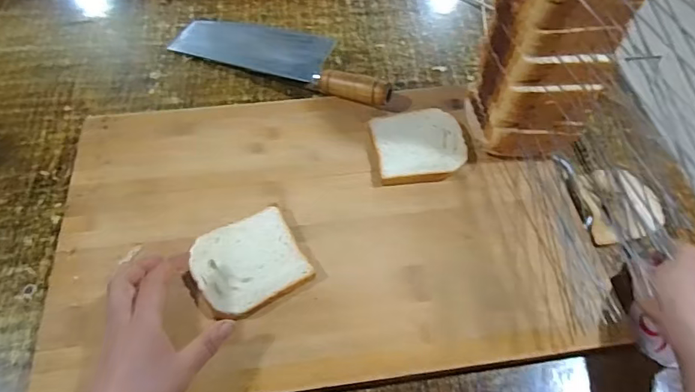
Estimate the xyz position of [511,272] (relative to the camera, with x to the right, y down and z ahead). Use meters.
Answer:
(0.163, 0.075, 0.477)

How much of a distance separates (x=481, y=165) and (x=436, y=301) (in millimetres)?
178

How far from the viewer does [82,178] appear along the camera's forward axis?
52.6cm

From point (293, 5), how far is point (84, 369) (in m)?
0.557

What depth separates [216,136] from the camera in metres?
0.562

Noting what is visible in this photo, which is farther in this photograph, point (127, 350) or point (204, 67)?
point (204, 67)

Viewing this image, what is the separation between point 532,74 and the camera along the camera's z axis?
0.462 meters

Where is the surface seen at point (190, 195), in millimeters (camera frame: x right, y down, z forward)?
(-171, 0, 524)

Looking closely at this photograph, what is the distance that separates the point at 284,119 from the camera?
1.922 ft

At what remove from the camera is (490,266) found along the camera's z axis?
477 mm

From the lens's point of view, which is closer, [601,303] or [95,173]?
[601,303]

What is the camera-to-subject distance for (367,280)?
0.471 metres

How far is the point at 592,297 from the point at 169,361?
38.7 cm

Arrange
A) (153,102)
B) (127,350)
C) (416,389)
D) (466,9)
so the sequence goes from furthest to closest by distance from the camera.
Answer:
1. (466,9)
2. (153,102)
3. (416,389)
4. (127,350)

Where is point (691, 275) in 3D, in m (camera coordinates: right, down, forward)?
(0.295, 0.068, 0.412)

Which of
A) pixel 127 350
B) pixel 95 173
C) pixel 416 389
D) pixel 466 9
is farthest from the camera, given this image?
pixel 466 9

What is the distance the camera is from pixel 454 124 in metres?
0.560

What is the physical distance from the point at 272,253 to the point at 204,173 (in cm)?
13.7

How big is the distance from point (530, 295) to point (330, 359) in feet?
0.662

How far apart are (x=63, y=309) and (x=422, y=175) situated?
0.378 meters

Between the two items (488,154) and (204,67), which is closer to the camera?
(488,154)

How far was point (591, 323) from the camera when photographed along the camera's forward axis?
44.9 cm

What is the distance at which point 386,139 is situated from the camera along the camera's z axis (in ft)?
1.797
